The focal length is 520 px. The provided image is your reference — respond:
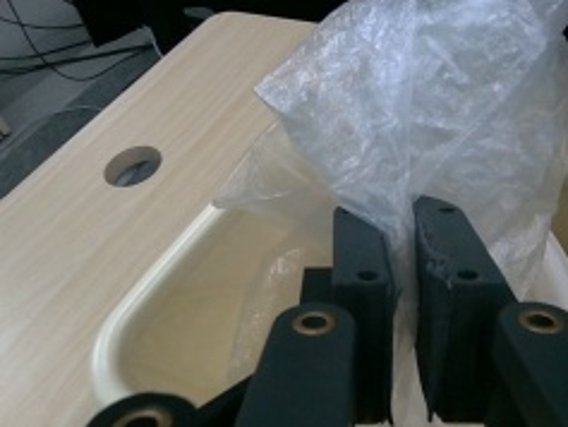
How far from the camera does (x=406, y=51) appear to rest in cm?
11.9

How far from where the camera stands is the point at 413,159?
110 millimetres

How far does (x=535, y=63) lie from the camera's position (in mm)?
117

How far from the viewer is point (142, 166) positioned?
0.468m

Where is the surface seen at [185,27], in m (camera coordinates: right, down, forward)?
(-0.289, -0.563, 1.617)

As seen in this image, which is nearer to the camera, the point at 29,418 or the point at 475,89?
the point at 475,89

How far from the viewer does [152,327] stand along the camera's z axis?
188 millimetres

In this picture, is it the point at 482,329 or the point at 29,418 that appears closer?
the point at 482,329

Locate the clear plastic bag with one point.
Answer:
(446,113)

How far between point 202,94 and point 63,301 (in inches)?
9.13

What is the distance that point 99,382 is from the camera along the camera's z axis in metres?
0.164

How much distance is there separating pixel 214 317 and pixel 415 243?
0.137 metres

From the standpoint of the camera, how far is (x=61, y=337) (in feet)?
1.197

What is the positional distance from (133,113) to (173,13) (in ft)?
3.829

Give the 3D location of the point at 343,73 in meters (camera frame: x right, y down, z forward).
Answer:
(0.015, -0.033, 0.122)

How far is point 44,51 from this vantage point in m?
1.963

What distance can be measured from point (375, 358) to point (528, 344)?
2.5 cm

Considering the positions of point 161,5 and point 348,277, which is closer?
point 348,277
